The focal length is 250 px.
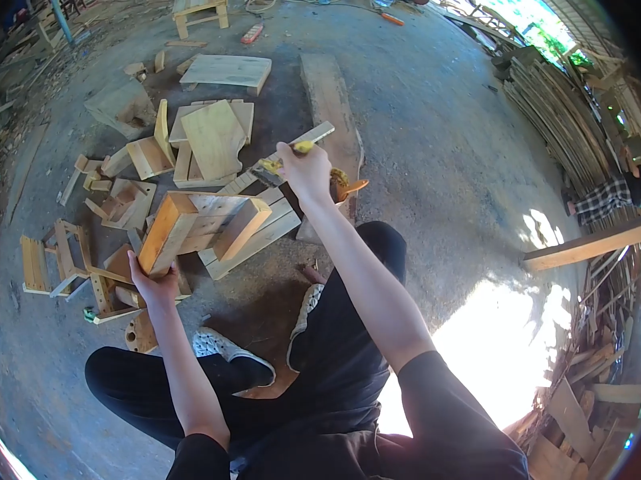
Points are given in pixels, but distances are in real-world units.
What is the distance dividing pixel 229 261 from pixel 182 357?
35.8 cm

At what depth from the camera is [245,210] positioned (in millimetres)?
591

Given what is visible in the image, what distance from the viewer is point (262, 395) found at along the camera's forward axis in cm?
67.8

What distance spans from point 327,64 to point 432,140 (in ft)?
2.058

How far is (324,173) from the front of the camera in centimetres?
37.1

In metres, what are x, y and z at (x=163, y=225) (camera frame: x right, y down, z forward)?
(-0.272, -0.028, 0.367)

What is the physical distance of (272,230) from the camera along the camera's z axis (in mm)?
748

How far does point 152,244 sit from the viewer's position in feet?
1.278

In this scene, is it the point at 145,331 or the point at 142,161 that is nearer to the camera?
the point at 145,331

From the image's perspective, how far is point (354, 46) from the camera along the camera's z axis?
44.94 inches

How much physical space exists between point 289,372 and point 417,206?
79.8cm

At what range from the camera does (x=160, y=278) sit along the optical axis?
17.48 inches

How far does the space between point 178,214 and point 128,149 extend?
0.667m

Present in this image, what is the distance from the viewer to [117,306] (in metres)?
0.617

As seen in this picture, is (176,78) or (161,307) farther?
(176,78)

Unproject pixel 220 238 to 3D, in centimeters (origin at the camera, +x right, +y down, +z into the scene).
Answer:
(-27.1, -0.4, 63.3)

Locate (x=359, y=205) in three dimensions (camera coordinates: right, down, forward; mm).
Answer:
(146, -129, 907)

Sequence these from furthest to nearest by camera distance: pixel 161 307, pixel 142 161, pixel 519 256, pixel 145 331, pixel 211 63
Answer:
pixel 519 256, pixel 211 63, pixel 142 161, pixel 145 331, pixel 161 307

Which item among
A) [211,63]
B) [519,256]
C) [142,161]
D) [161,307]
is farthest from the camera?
[519,256]

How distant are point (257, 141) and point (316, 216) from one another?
0.649 meters

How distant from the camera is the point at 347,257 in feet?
1.146

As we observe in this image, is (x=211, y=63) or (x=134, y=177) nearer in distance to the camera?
(x=134, y=177)

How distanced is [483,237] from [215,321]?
1.214m
